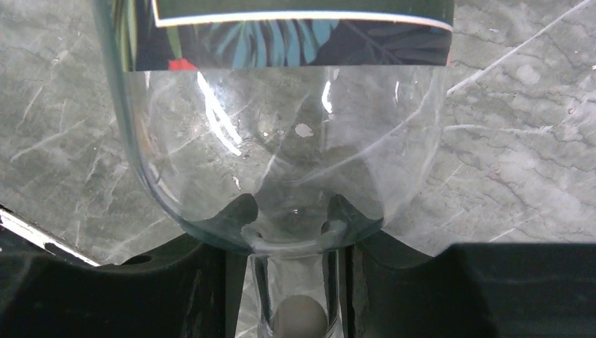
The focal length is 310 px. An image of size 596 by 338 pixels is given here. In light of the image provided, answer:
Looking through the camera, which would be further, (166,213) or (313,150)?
(166,213)

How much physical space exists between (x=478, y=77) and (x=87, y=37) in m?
0.18

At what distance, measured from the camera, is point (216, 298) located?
8.5 centimetres

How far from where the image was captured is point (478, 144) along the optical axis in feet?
0.46

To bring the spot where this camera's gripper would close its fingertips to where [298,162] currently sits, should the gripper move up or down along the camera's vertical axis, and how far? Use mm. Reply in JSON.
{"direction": "up", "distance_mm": 20}

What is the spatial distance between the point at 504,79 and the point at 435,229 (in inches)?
2.95

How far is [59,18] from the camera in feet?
0.46

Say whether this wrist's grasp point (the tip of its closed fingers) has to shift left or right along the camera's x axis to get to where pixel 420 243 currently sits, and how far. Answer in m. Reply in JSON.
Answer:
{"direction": "right", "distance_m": 0.066}

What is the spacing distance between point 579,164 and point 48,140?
26.1cm

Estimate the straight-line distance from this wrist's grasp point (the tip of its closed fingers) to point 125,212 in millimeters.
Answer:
95

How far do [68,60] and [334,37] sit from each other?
0.15m

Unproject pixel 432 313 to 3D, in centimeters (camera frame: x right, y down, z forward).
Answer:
(1.6, 1.8, 3.8)

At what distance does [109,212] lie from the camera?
6.63 inches

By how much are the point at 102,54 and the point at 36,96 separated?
44 millimetres

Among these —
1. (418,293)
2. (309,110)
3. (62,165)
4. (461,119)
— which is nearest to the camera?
(418,293)

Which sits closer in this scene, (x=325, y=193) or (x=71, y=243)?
(x=325, y=193)

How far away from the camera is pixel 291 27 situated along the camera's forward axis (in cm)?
6.4

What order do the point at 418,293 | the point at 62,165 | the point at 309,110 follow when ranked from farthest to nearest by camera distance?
the point at 62,165 > the point at 309,110 > the point at 418,293

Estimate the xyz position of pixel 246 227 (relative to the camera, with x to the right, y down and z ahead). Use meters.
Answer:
(-0.016, 0.017, 0.088)

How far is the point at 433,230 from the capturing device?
6.02 inches

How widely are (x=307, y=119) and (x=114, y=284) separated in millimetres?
57

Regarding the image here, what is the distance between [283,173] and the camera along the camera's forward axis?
0.08 m

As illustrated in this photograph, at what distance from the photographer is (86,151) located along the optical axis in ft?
0.52

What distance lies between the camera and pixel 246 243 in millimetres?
89

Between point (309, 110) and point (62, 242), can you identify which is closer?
point (309, 110)

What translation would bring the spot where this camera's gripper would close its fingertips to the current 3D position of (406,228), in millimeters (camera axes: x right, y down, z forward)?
(58, 12, 5)

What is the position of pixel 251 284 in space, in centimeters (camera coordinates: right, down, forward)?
(-3.0, 6.7, 17.4)
